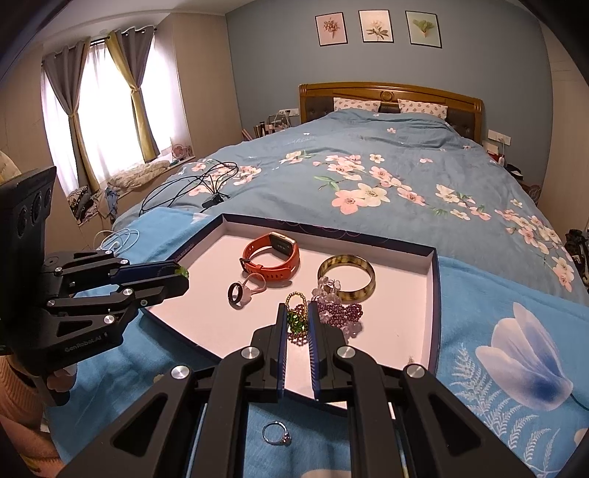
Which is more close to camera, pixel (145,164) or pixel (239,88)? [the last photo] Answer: Looking at pixel (145,164) and pixel (239,88), the camera sits closer to pixel (145,164).
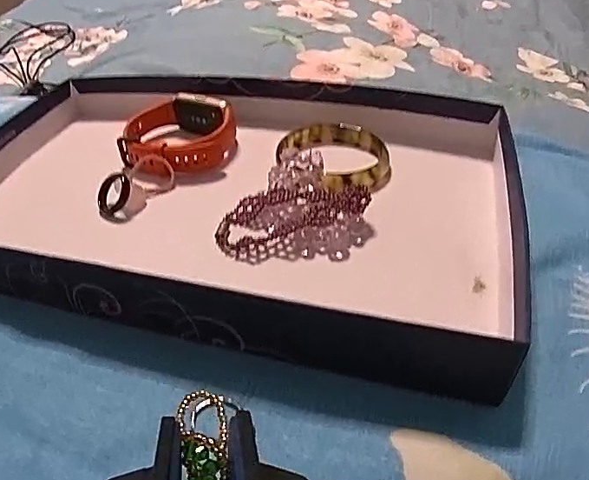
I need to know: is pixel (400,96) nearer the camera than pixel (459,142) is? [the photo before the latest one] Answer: no
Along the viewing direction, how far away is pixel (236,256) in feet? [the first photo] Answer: The depth of pixel (236,256) is 1.0 feet.
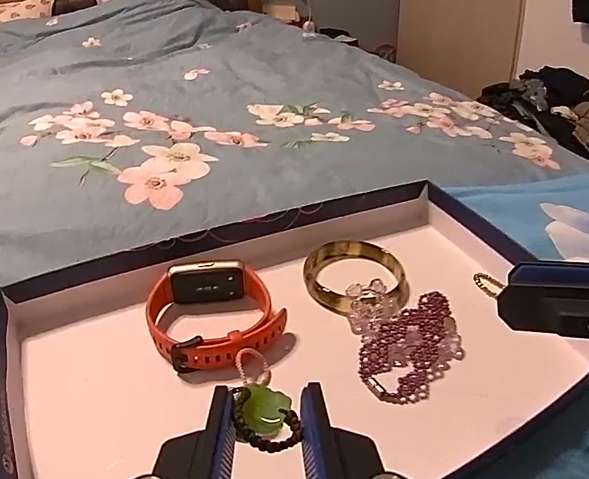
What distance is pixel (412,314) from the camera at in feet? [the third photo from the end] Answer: As far as I can tell, pixel (412,314) is 0.6 feet from the camera.
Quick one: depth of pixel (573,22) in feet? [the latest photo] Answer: Relative to the camera, pixel (573,22) sits at a depth of 4.8 feet.
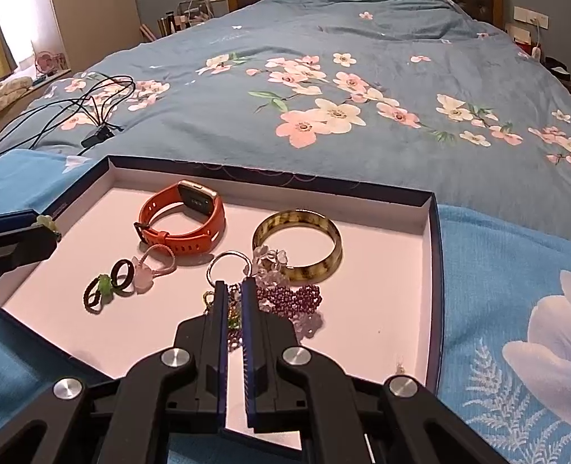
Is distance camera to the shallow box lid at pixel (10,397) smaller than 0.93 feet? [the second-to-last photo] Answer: yes
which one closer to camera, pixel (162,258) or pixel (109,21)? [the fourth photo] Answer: For pixel (162,258) versus pixel (109,21), closer to the camera is pixel (162,258).
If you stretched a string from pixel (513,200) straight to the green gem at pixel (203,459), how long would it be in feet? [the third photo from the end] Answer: Measured point to point, pixel (513,200) and the green gem at pixel (203,459) are 0.6 feet apart.
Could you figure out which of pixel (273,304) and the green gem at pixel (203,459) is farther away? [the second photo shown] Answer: Looking at pixel (273,304) and the green gem at pixel (203,459), the one further back is pixel (273,304).
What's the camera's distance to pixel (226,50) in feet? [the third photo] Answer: The range from the camera to pixel (226,50) is 4.0 feet.
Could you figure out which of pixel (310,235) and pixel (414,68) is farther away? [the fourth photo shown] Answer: Comparing how far pixel (310,235) and pixel (414,68) are from the camera, the farther is pixel (414,68).
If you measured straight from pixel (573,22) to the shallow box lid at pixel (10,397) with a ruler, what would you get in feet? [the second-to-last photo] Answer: The distance separating pixel (573,22) and the shallow box lid at pixel (10,397) is roughly 6.6 feet.
